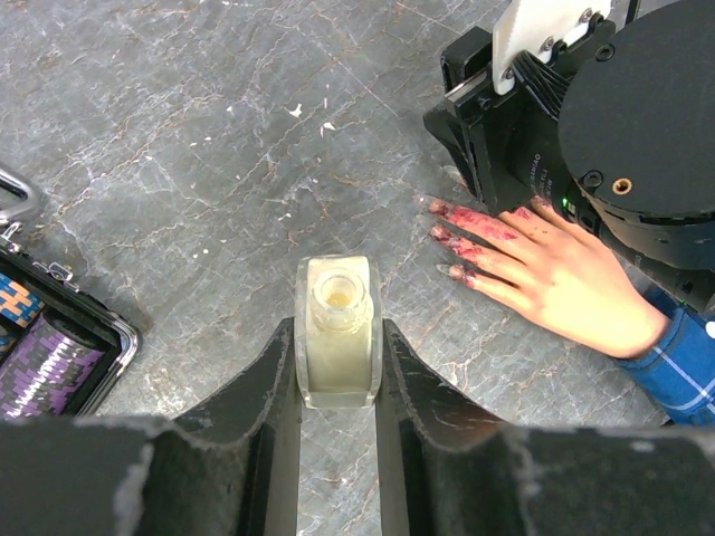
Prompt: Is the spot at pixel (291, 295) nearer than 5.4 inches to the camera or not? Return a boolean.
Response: False

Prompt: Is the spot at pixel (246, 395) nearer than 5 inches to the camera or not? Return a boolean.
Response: True

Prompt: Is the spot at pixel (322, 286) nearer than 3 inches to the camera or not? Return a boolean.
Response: False

